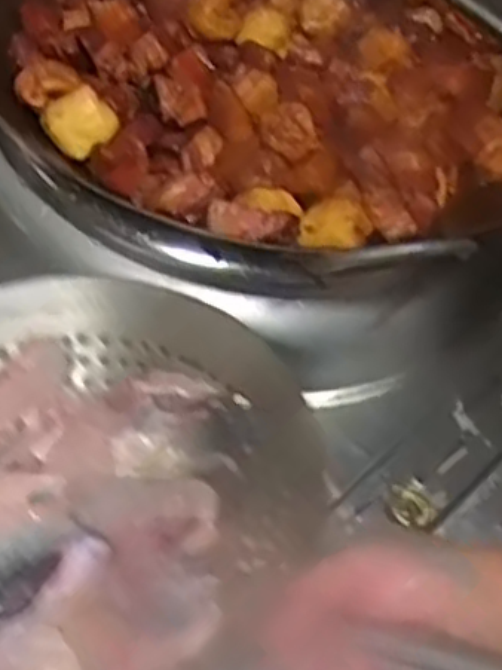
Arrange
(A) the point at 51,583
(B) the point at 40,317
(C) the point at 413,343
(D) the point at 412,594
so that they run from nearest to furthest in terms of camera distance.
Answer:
(D) the point at 412,594 → (A) the point at 51,583 → (B) the point at 40,317 → (C) the point at 413,343

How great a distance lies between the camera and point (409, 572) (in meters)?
0.43

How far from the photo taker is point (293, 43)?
63.2 centimetres

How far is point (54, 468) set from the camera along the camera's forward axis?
20.68 inches

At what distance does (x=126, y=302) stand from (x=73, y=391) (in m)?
0.07

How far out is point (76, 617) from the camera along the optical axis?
19.57 inches

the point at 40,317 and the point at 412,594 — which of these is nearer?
the point at 412,594

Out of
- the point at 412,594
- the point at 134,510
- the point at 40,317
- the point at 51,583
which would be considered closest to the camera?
the point at 412,594

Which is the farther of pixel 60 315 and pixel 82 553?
pixel 60 315

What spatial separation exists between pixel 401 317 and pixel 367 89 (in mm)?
166

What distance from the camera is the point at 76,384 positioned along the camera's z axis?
606mm

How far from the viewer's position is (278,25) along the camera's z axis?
24.93 inches

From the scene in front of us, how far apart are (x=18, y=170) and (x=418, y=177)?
0.878ft

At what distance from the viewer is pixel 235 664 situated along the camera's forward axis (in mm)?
486

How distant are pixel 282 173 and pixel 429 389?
20.5 centimetres

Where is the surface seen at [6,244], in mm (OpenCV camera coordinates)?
(-174, -65, 653)

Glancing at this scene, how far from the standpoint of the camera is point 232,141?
59.0cm

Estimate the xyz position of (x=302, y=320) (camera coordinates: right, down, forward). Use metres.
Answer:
(0.036, -0.011, 0.646)

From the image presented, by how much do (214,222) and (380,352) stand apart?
18.7 cm

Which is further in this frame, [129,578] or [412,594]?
[129,578]

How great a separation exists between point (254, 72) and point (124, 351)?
20.6 centimetres

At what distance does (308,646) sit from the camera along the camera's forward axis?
1.400 feet

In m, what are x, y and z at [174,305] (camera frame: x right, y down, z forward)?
(-0.049, -0.019, 0.590)
